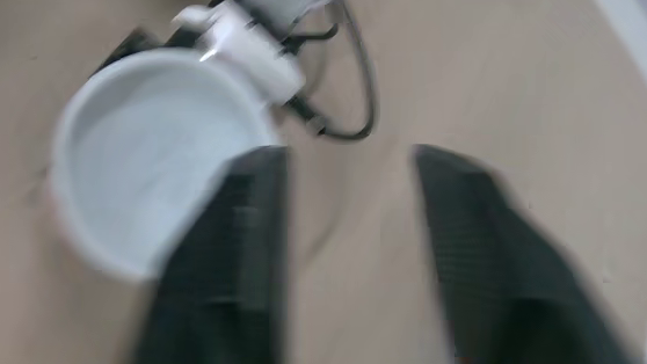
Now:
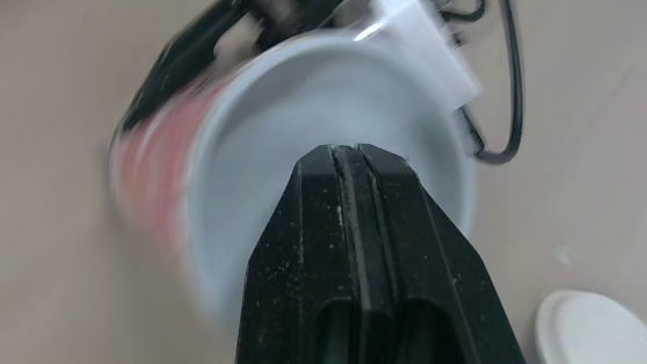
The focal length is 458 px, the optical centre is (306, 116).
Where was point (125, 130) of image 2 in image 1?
[50, 170]
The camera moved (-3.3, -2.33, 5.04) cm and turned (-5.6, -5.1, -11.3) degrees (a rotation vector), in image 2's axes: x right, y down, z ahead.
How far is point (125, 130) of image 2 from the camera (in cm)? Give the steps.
In image 1: (50, 170)
Lens distortion: small
Without the rotation = (50, 170) rotated by (5.6, 5.1, 11.3) degrees = (100, 79)
Parallax in y = 79 - 130 = -51 px
Pixels from centre = 79 - 116 = -37 px
Depth = (focal length * move down - pixels from centre * move ahead) / parallax = (458 * (-2.33) - (-37) * 5.04) / (-51) = (-1067.14 - (-186.48)) / (-51) = -880.66 / (-51) = 17.3 cm
